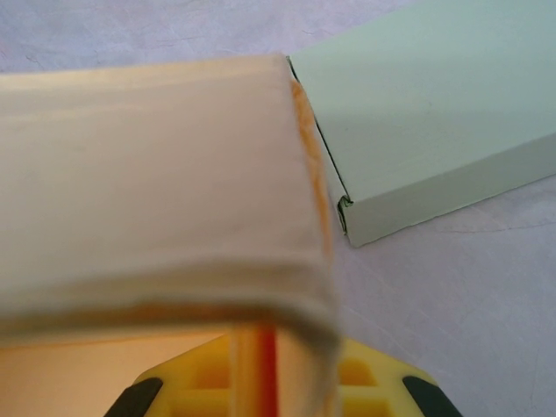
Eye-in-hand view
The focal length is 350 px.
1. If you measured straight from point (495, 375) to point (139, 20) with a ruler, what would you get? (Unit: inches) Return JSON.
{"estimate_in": 15.0}
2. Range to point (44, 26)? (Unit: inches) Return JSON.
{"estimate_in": 14.5}
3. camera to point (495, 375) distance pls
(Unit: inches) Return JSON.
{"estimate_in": 5.6}
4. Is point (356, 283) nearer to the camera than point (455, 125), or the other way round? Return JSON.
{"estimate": "point (455, 125)"}
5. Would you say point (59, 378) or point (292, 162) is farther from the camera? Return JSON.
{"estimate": "point (59, 378)"}
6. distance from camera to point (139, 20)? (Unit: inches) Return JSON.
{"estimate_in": 12.8}
